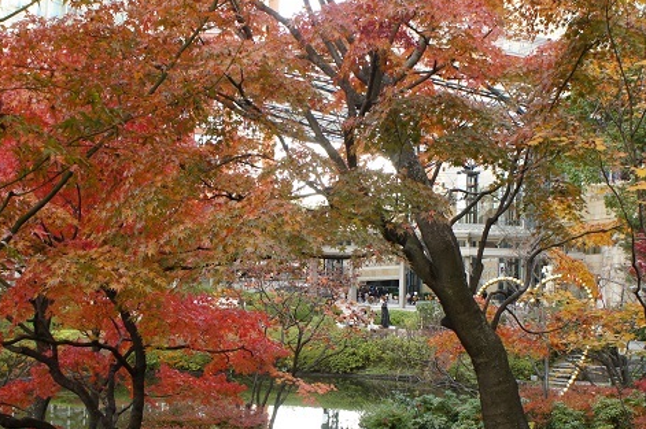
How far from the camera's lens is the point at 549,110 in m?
6.52

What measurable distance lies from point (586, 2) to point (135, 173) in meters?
3.84

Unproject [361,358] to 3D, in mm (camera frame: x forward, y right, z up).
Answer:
(21768, 1114, -4153)

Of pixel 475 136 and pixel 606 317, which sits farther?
pixel 606 317

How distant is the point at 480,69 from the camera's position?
687cm

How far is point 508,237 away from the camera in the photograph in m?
21.4

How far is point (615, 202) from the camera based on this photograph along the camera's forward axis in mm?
9639

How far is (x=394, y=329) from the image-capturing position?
24.6 meters

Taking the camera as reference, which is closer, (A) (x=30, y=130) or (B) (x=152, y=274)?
(A) (x=30, y=130)

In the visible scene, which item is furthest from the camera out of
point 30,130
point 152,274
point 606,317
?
point 606,317

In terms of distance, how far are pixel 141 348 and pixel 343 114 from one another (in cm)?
394

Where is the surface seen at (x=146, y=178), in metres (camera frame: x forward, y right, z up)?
(5.36, -1.22, 0.24)

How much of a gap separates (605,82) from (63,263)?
17.3 feet

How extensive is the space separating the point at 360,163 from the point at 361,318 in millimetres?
7680

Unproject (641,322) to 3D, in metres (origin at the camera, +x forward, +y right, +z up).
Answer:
(10.70, 4.54, -1.55)

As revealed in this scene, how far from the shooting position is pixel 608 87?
7.45 meters

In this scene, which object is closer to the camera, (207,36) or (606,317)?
(207,36)

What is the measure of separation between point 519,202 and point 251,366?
10.5ft

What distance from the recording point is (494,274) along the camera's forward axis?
31.6m

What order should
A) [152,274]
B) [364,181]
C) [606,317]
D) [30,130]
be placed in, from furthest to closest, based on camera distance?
[606,317] → [364,181] → [152,274] → [30,130]

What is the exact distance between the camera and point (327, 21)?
20.6 ft

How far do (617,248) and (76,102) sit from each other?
29.6 metres

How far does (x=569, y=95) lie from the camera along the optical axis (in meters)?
7.53
